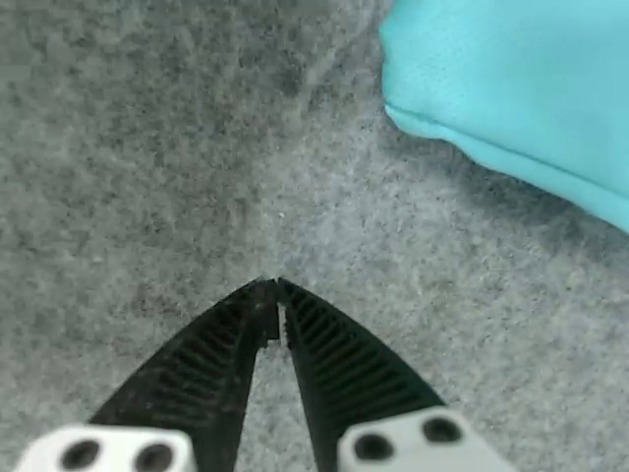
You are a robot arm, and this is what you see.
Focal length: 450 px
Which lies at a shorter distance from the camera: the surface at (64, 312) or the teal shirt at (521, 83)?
The teal shirt at (521, 83) is closest.

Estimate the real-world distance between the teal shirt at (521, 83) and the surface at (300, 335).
They're about 78 mm apart.

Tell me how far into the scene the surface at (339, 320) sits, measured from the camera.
About 111 mm.

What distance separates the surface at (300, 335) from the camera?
That's 108 mm.

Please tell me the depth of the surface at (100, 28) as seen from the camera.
Close to 112 mm.

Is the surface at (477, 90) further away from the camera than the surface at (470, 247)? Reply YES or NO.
NO

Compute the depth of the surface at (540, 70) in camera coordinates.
101 mm from the camera.

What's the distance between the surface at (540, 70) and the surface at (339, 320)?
74 mm or so.

